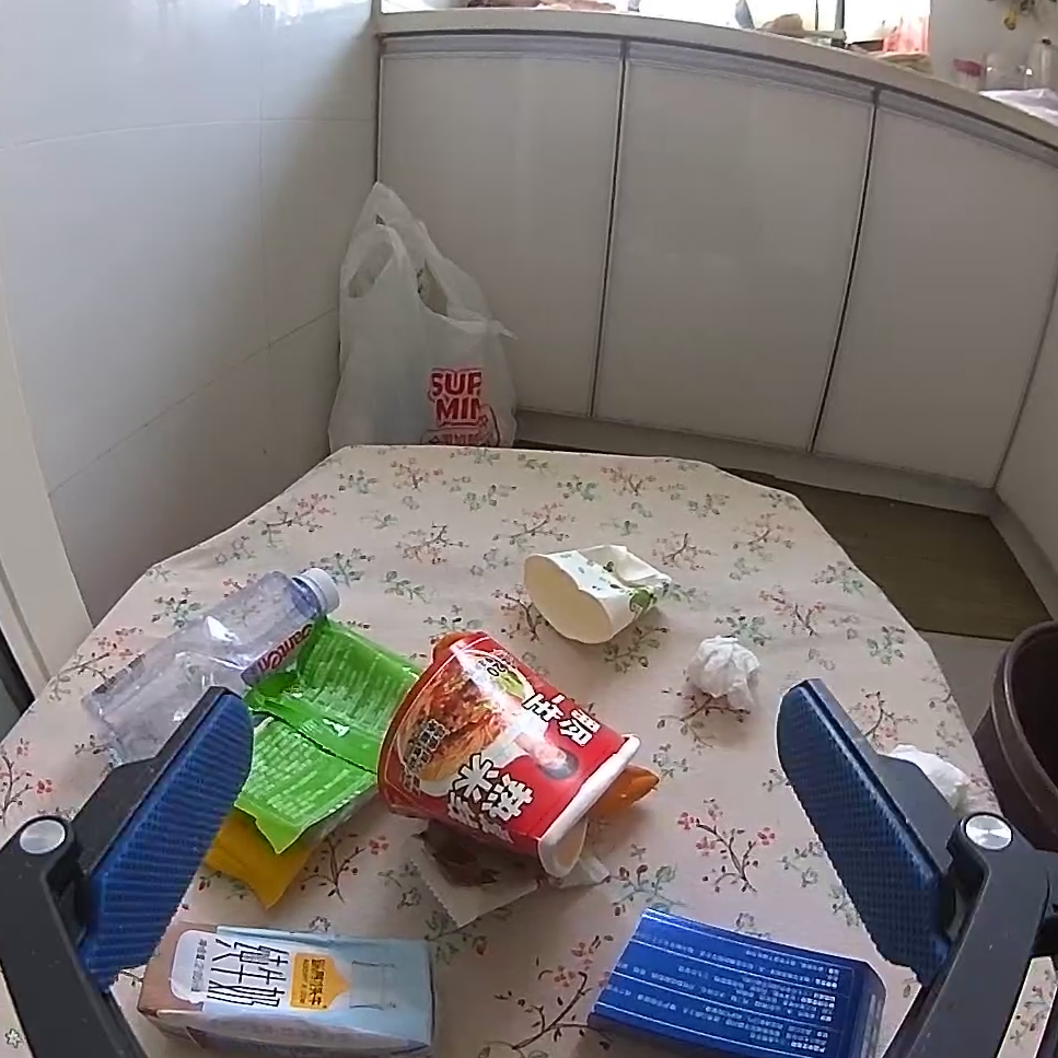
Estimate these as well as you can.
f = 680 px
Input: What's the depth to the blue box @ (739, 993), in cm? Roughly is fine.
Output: 20 cm.
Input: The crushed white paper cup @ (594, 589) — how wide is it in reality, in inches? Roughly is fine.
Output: 4 in.
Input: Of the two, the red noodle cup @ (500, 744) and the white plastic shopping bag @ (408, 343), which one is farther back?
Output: The white plastic shopping bag.
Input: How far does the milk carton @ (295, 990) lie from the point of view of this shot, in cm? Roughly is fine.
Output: 21 cm.
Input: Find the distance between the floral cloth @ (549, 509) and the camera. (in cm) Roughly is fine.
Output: 59 cm.
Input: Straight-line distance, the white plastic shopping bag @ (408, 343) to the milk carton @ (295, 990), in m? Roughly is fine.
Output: 0.86 m.
